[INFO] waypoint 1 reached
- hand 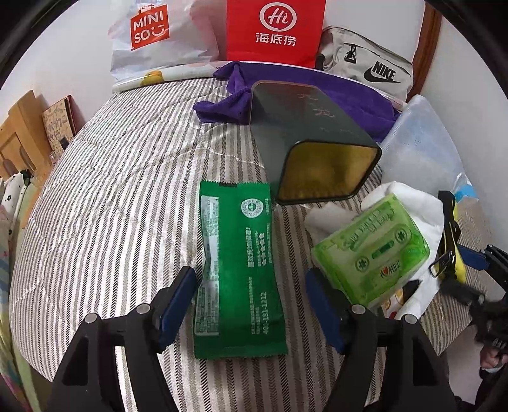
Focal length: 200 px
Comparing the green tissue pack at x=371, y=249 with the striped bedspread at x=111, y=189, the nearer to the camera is the green tissue pack.
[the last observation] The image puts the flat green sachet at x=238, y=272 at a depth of 0.120 m.
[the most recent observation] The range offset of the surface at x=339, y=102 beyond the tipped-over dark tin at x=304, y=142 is 0.185 m.
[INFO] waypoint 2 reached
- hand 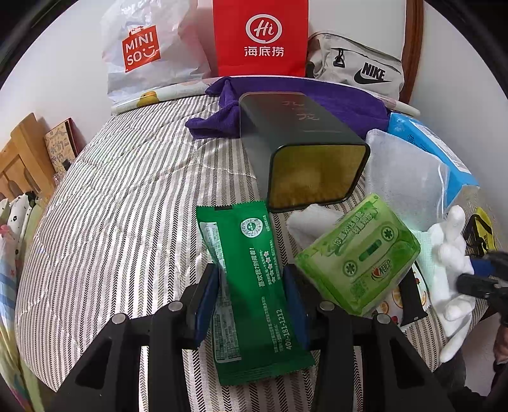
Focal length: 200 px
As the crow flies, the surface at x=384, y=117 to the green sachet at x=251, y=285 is 0.408 m.
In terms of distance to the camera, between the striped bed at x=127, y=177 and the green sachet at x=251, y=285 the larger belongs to the striped bed.
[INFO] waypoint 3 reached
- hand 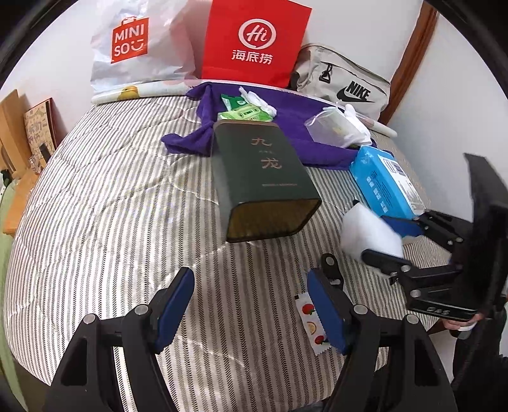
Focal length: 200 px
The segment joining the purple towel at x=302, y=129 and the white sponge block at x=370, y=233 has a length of 0.252 m.
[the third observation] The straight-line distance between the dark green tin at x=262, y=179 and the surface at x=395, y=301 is 0.231 m.
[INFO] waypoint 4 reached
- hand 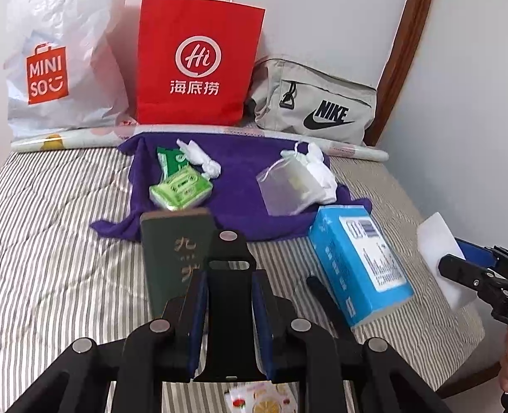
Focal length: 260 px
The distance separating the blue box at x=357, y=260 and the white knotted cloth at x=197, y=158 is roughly 0.286 m.
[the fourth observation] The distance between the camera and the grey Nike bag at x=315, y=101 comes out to 0.527 m.
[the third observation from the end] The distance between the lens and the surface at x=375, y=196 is 0.108 m.
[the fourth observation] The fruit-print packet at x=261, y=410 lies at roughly 0.188 m from the camera.
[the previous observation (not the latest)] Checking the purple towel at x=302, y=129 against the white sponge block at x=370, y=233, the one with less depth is the white sponge block.
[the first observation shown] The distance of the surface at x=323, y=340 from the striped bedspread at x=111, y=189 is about 0.217 m.
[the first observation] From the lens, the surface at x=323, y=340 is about 0.102 m away.
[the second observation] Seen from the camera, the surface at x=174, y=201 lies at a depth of 0.164 m.
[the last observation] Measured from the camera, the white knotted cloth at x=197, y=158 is 0.405 m away.
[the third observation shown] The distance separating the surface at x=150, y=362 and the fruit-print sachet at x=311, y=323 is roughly 0.149 m.
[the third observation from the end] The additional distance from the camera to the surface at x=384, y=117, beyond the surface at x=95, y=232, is 0.147 m.
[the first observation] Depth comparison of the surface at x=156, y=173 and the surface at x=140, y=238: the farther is the surface at x=156, y=173.
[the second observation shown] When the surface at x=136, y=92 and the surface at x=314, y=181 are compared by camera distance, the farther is the surface at x=136, y=92.
